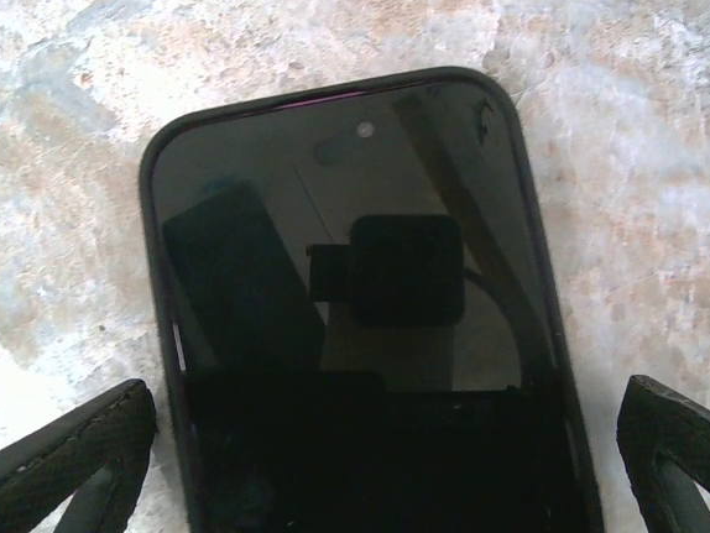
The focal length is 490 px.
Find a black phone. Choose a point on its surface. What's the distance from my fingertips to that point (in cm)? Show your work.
Where the fingertips would meet: pixel (387, 405), depth: about 9.6 cm
Black phone: pixel (405, 402), depth: about 9.3 cm
Ahead = object depth - fingertip depth = 9.3 - 9.6 = -0.3 cm
Right of the fingertips: about 0.3 cm
Down from the fingertips: about -0.2 cm
Distance = sqrt(ahead^2 + right^2 + down^2) = sqrt((-0.3)^2 + 0.3^2 + (-0.2)^2) = 0.5 cm
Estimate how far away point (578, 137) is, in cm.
10.4
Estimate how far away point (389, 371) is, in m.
0.09
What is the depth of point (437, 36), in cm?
10.6
